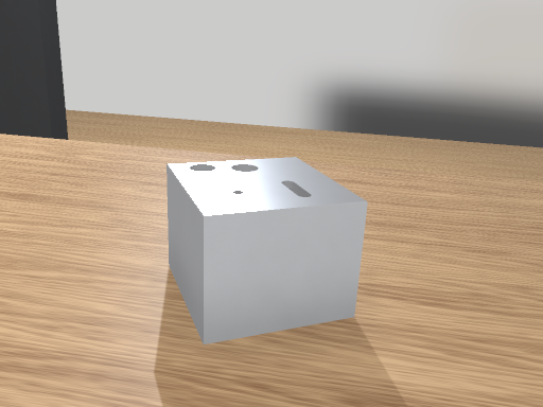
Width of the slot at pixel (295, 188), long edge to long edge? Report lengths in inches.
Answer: 0.3
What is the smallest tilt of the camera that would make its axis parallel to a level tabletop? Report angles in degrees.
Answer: 20
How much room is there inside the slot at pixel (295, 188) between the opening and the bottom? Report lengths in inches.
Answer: 0.2
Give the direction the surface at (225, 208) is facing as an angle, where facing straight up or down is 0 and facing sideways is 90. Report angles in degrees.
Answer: 0
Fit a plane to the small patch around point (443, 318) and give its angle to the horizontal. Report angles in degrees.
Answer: 0
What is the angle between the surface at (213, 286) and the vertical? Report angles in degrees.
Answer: 0
